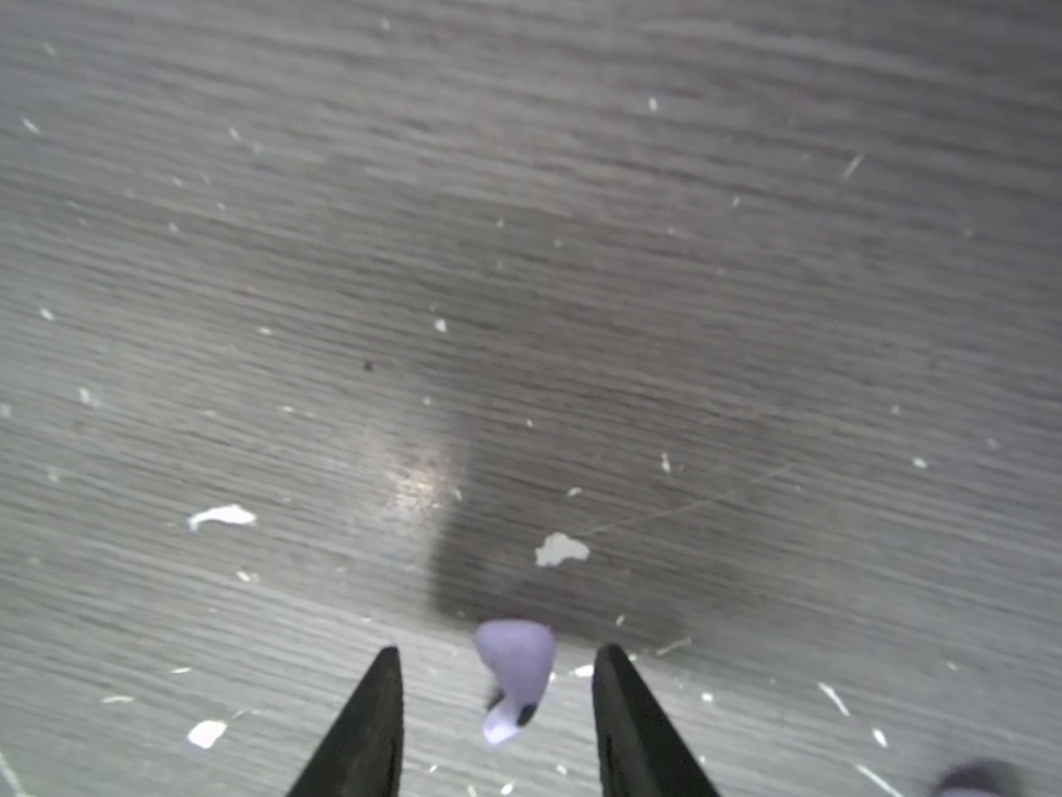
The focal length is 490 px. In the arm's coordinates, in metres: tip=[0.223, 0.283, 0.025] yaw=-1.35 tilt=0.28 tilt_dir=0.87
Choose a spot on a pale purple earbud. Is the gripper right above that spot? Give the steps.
Pale purple earbud: pixel (516, 646)
Spot straight below the gripper: (505, 629)
Offset right in the image ≈ 0.002 m
Offset up in the image ≈ -0.004 m
Image right, in the arm's axes = (cos(yaw), sin(yaw)) = (cos(-1.35), sin(-1.35)) = (0.219, -0.976)
Image up, in the arm's axes = (-sin(yaw), cos(yaw)) = (0.976, 0.219)
Move = offset right · image right + offset up · image up = 0.002 · (0.219, -0.976) + (-0.004) · (0.976, 0.219) = (-0.003, -0.003) m
Target = tip + move = (0.223, 0.283) + (-0.003, -0.003) = (0.220, 0.280) m
Distance to move = √((-0.003)² + (-0.003)²) = 0.004 m
Lined up (within 0.02 m)? 0.004 < 0.02, so yes
